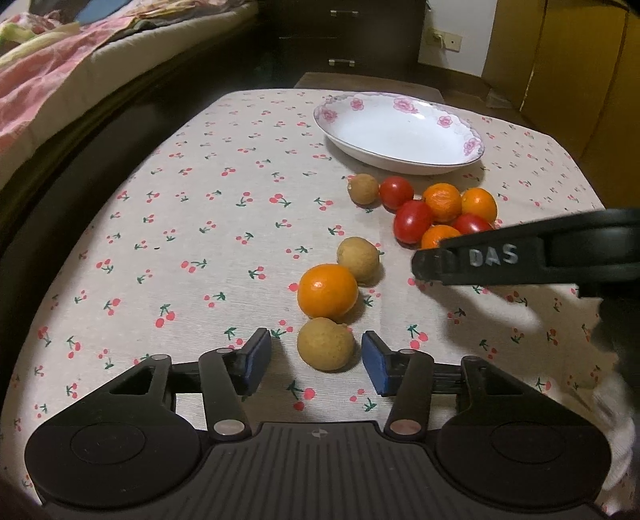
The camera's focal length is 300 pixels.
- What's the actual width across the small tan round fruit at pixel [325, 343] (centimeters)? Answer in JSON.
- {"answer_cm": 3.1}
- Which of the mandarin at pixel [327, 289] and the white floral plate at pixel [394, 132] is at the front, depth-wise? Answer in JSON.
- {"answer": "mandarin"}
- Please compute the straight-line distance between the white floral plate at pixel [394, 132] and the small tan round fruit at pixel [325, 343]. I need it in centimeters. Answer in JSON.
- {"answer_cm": 28.3}
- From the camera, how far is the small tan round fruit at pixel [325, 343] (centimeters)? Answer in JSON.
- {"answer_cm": 15.0}
